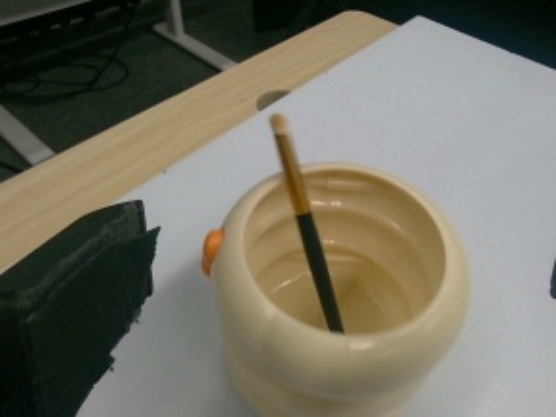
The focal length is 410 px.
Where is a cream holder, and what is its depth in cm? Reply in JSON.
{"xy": [307, 372], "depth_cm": 14.0}
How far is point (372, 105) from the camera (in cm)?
39.3
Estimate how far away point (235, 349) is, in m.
0.163
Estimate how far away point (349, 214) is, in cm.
20.9
